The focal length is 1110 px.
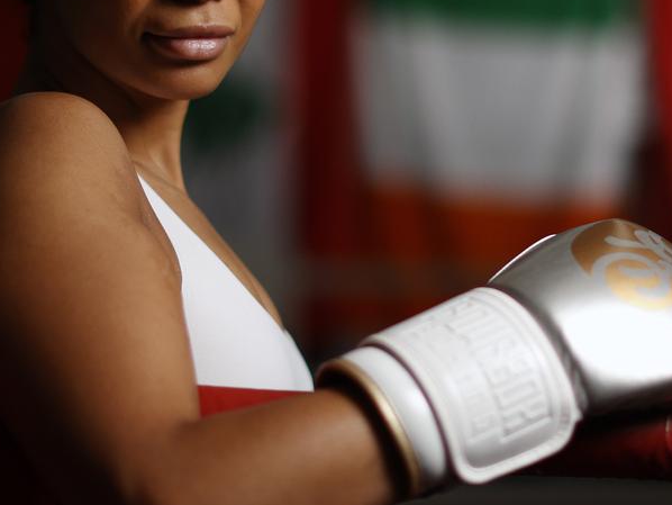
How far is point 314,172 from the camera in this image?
410 cm

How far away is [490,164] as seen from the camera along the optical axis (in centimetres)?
414

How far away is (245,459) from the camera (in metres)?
0.57

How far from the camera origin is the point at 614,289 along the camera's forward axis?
679 millimetres

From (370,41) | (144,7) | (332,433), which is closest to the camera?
(332,433)

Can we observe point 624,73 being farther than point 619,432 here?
Yes

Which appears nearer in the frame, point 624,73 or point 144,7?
point 144,7

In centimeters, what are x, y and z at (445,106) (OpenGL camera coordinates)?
(41, 54, -409)

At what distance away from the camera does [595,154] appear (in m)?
4.12

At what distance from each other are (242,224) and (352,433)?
3.53 m

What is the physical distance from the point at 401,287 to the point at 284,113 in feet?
2.54

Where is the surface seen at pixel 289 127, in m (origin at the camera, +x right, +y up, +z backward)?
(-0.17, 0.46, -4.10)

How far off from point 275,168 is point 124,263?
3502 mm

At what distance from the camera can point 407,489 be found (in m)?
0.60

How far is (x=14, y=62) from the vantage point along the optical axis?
404 centimetres

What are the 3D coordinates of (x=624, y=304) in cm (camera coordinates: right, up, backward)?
(17, -3, -67)

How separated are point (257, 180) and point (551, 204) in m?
1.09

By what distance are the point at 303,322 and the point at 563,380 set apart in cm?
353

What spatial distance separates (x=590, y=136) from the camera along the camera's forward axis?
411 centimetres

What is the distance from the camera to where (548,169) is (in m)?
4.14

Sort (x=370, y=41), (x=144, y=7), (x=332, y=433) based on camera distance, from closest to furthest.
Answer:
(x=332, y=433) < (x=144, y=7) < (x=370, y=41)

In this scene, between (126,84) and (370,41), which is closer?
(126,84)

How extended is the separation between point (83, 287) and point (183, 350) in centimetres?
6
